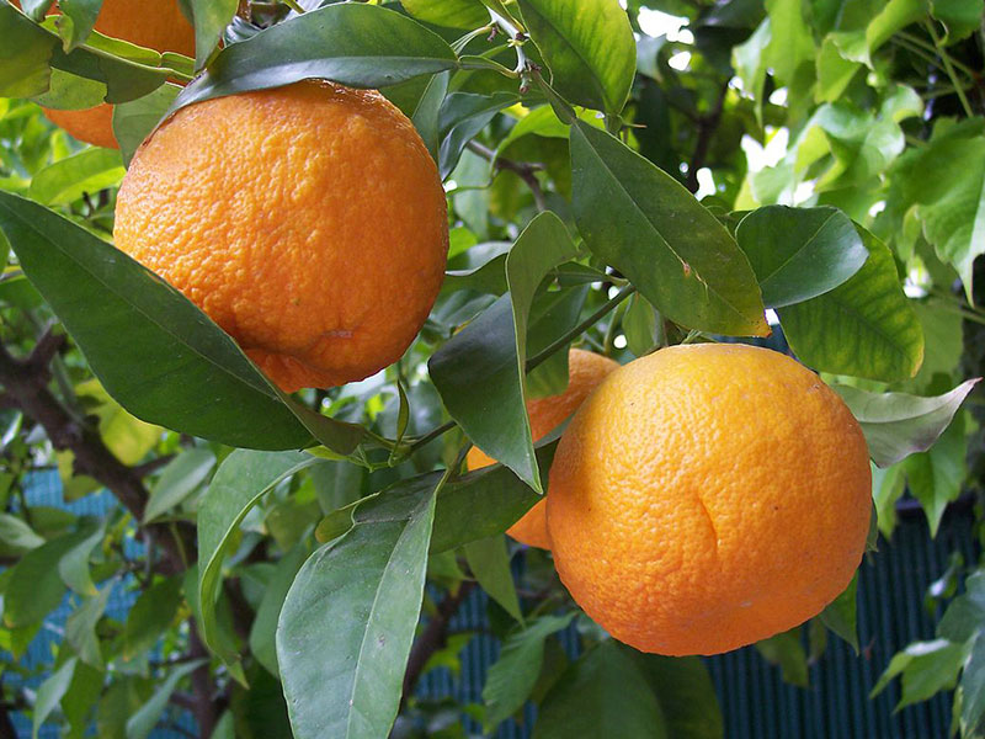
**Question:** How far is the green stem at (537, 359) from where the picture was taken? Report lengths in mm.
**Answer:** 362 mm.

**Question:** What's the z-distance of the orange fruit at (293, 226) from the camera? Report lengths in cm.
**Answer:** 31.4 cm.

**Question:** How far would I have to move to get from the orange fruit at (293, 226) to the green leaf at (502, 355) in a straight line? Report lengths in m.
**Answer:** 0.057 m.

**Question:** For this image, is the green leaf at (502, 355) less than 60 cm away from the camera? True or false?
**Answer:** True.

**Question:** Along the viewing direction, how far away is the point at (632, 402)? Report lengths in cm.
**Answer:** 33.7 cm.

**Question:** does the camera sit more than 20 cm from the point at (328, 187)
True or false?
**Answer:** True.

